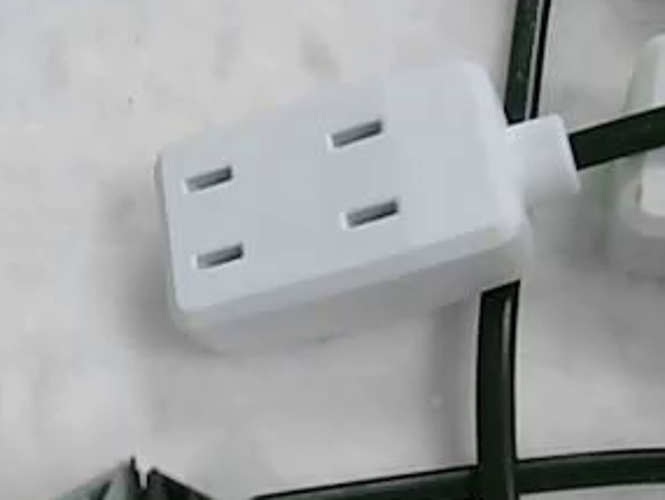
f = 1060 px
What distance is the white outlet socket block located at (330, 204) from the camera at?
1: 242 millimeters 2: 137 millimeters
2
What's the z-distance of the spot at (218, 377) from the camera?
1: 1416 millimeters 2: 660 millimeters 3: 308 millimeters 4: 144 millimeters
4
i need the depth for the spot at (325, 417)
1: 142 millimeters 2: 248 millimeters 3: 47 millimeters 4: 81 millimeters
1
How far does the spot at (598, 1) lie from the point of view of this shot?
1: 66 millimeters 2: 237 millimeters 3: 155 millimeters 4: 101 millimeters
3
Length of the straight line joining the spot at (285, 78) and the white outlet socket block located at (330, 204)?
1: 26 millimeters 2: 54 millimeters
1
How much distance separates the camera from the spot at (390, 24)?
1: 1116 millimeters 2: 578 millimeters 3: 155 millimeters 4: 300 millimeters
3
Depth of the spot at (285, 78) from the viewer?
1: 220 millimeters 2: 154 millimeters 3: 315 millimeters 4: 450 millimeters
2
